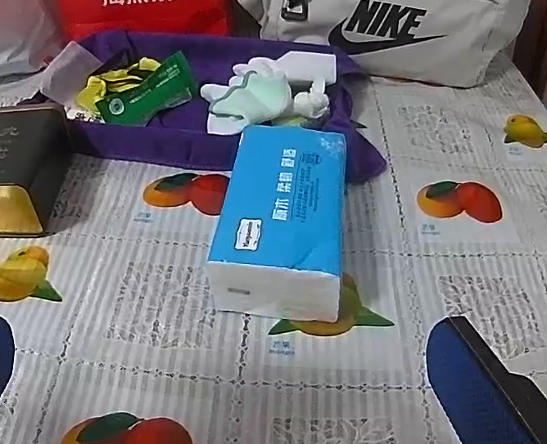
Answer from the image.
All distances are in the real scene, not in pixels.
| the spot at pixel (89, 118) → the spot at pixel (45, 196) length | 141 mm. |
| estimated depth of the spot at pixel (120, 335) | 337 mm. |
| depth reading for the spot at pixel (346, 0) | 536 mm. |
